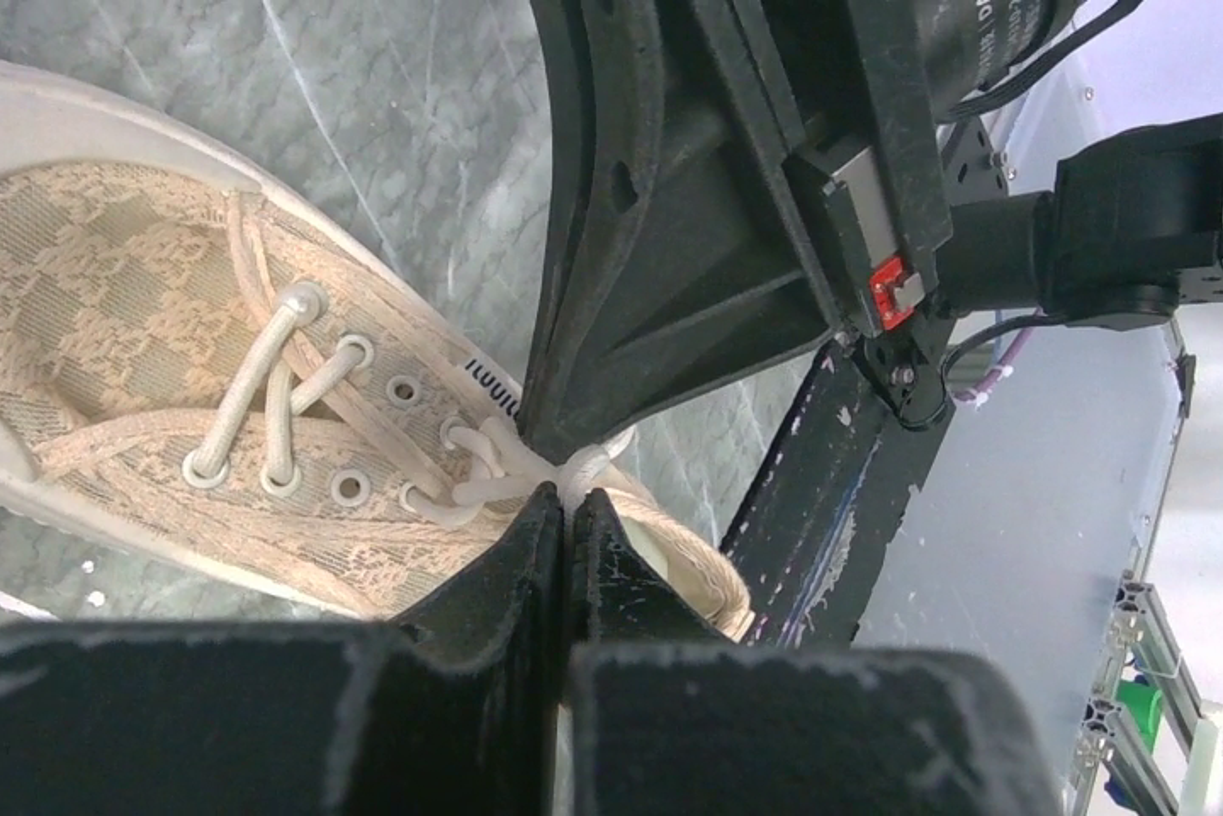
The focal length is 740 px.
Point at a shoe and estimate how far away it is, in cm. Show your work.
Position in the image: (180, 378)
Endpoints: (238, 582), (352, 241)
Size in pixels = sqrt((352 - 238)**2 + (582 - 241)**2) = 360 px
Physical size ~ 8.6 cm
Distance from the camera = focal length * physical size / size in pixels = 740 * 8.6 / 360 = 17.7 cm
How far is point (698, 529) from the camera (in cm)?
32.6
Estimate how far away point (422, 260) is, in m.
0.241
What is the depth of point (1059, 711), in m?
0.599
